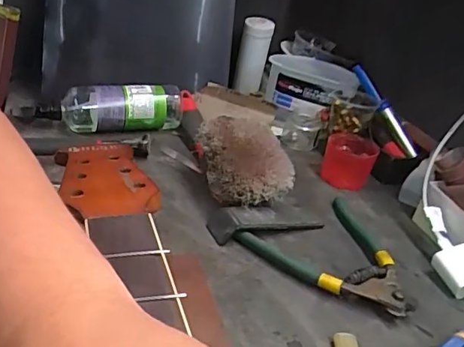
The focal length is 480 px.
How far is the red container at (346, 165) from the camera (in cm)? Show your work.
Endpoints: (356, 134), (338, 188)
True size: about 7.9 cm
Apparent size = sqrt((356 - 338)^2 + (188 - 134)^2) = 57 px
Distance from the camera = focal length * true size / apparent size = 480 * 7.9 / 57 = 66.5 cm
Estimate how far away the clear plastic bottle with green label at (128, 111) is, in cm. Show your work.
Endpoints: (60, 110), (181, 104)
True size: about 17.8 cm
Apparent size = sqrt((181 - 60)^2 + (110 - 104)^2) = 121 px
Distance from the camera = focal length * true size / apparent size = 480 * 17.8 / 121 = 70.6 cm
